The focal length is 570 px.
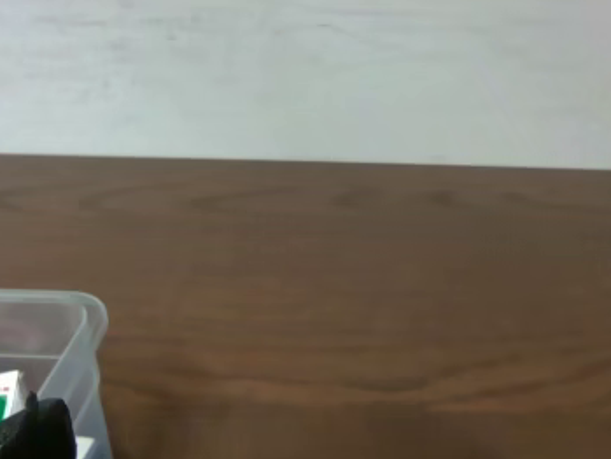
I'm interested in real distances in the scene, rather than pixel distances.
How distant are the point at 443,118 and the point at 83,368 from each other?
0.46 m

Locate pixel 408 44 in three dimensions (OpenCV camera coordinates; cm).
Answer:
(10.2, -18.0, 55.2)

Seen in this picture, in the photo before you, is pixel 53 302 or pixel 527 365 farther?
pixel 527 365

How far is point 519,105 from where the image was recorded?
0.57 m

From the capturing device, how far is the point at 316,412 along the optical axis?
0.32m

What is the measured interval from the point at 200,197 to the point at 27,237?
14.9 centimetres

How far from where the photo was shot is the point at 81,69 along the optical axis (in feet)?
1.94

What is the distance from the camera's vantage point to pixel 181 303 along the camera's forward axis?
0.41 metres

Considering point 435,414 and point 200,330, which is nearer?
point 435,414

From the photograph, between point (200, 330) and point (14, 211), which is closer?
point (200, 330)

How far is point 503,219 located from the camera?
508 millimetres

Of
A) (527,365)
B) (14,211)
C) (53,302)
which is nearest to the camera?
(53,302)

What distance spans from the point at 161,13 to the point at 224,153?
5.89 inches

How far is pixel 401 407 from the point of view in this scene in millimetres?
317

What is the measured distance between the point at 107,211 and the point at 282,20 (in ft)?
0.79

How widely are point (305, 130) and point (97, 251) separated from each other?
0.808 feet

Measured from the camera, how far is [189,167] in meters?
0.61

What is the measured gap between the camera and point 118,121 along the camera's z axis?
0.62 m

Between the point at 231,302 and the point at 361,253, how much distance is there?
117mm

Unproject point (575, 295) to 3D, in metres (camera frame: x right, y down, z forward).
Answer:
(0.201, 0.049, 0.406)

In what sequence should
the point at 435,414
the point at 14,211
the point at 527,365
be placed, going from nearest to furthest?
the point at 435,414, the point at 527,365, the point at 14,211

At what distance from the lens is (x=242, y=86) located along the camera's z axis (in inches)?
23.07

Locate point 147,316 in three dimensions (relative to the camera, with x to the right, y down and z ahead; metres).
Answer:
(-0.106, 0.059, 0.395)
